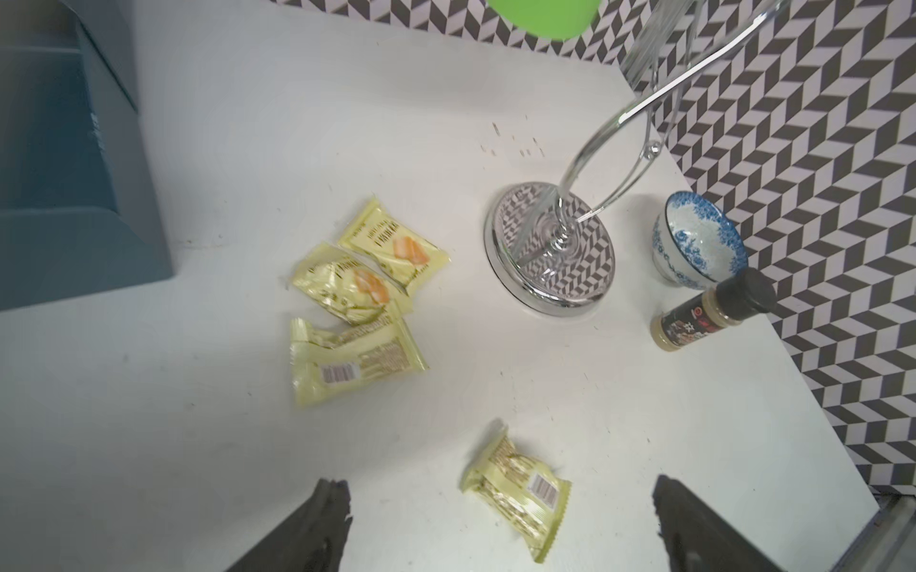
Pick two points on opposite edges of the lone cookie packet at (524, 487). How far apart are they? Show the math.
Real size ≈ 4.7 cm
Edge pixels: (501, 514), (545, 464)
Size in pixels = √((545 − 501)² + (514 − 464)²) = 67 px
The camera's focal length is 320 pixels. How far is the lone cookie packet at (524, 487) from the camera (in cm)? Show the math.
Distance = focal length × real size / size in pixels = 320 × 4.7 / 67 = 22.4 cm
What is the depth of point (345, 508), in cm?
9.0
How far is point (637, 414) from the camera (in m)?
0.314
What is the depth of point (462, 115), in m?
0.403
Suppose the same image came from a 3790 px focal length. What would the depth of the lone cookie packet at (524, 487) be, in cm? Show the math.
Distance = focal length × real size / size in pixels = 3790 × 4.7 / 67 = 265.9 cm
